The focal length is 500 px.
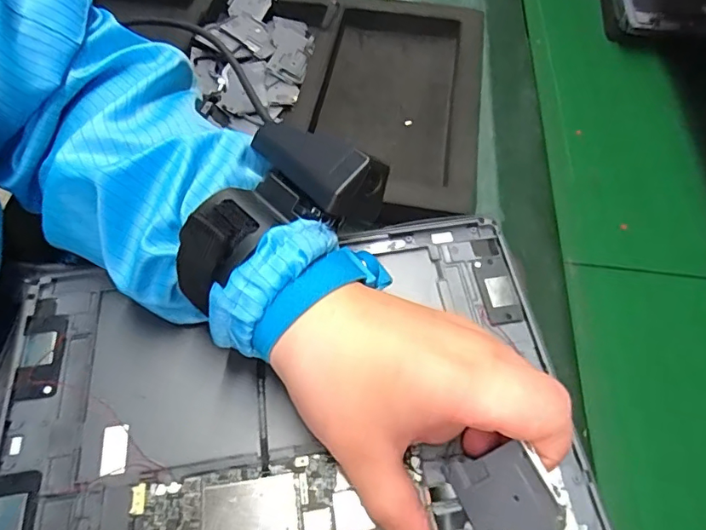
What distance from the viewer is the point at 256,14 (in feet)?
1.379

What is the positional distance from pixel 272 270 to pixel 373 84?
259 mm

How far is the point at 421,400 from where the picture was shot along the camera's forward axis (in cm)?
18.2

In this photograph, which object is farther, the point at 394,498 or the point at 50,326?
the point at 50,326

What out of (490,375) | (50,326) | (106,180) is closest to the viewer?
(490,375)

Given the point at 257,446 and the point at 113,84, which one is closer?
the point at 257,446

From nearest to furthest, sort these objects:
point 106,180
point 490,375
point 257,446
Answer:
point 490,375
point 106,180
point 257,446

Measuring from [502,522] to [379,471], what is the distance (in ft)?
0.176

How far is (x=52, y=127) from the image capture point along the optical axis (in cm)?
25.3

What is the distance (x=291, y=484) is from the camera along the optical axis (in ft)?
0.749

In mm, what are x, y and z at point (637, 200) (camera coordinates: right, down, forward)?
(209, -48, 365)

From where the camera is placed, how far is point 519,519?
196 millimetres

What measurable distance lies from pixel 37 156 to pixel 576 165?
1.198ft

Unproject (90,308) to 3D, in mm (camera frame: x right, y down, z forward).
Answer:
(-137, 22, 267)

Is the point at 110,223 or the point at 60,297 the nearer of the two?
the point at 110,223

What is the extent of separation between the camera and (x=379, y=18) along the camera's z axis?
1.407 ft

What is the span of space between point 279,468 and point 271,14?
1.199 ft

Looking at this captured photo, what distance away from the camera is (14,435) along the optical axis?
239mm

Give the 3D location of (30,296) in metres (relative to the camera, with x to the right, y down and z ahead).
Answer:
(-0.167, 0.015, 0.264)

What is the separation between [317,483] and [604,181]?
0.976ft

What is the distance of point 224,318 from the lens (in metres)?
0.205

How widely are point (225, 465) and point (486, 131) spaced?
0.295 meters

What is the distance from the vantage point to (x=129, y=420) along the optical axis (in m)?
0.242
